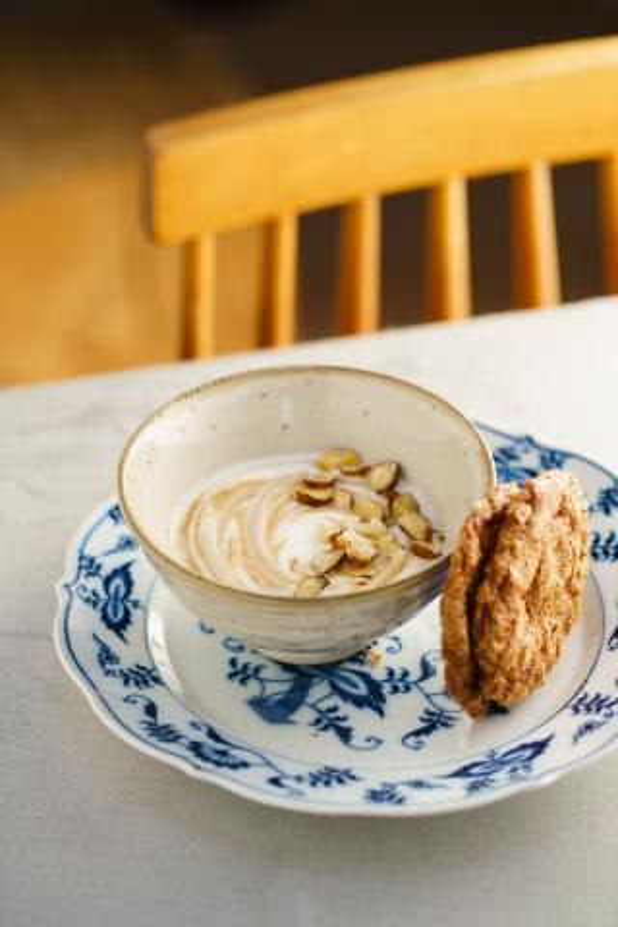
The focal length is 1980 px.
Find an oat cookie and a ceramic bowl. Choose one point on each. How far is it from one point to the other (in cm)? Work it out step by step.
Oat cookie: at (514, 589), depth ≈ 61.1 cm
Ceramic bowl: at (300, 429), depth ≈ 74.7 cm
Difference across the image ≈ 8.4 cm
Depth difference = 74.7 - 61.1 = 13.6 cm
Total distance = sqrt(difference across the image^2 + depth difference^2) = sqrt(8.4^2 + 13.6^2) = 16.0 cm
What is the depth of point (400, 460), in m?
0.73
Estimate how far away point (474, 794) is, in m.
0.60
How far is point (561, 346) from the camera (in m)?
0.86
